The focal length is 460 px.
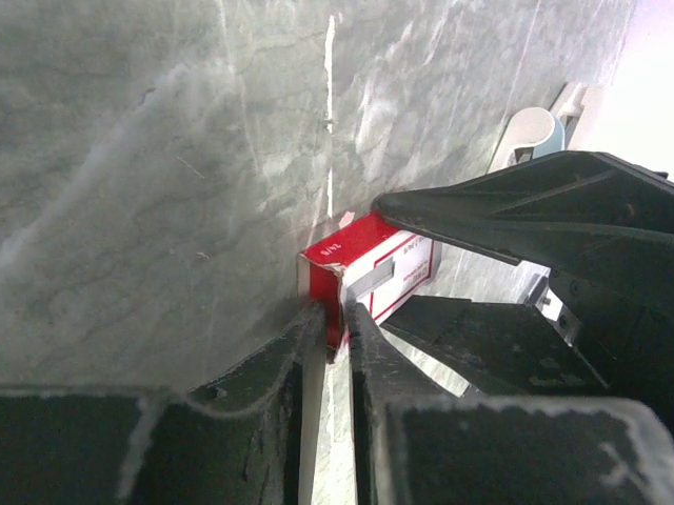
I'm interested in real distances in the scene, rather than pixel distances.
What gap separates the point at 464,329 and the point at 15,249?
14.4cm

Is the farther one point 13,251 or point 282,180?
point 282,180

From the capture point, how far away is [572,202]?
148 mm

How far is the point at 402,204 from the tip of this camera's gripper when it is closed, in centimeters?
4.4

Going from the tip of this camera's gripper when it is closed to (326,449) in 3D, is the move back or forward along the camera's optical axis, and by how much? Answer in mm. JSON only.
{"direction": "forward", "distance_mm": 57}

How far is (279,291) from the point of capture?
14.0cm

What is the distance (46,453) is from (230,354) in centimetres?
10.0

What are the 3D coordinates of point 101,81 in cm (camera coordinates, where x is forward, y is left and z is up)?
(7.9, 4.0, 2.9)

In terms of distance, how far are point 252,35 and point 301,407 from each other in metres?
0.08

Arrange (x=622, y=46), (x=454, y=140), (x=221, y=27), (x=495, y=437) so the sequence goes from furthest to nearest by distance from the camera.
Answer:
(x=622, y=46)
(x=454, y=140)
(x=221, y=27)
(x=495, y=437)

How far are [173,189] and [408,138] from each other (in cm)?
10.4

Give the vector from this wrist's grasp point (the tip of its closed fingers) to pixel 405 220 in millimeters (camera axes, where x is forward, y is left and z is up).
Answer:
(9, -24, 30)

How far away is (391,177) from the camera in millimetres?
173

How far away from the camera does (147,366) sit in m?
0.11

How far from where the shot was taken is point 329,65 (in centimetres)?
12.5

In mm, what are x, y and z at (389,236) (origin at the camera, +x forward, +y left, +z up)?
(157, -18, 6)

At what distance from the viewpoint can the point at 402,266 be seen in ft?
0.56

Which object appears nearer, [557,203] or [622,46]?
[557,203]

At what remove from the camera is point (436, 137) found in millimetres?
194

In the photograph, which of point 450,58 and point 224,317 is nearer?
point 224,317

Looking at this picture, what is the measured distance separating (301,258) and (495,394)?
8.3cm

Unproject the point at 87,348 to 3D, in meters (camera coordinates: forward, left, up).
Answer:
(0.094, 0.050, -0.020)

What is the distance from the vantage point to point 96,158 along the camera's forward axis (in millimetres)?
83

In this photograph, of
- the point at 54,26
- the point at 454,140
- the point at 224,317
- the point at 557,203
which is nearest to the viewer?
the point at 54,26

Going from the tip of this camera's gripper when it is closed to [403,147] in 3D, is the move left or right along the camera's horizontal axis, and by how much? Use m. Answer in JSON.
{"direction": "right", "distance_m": 0.026}

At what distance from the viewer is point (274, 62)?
4.29 inches

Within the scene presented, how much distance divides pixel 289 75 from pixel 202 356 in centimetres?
7.6
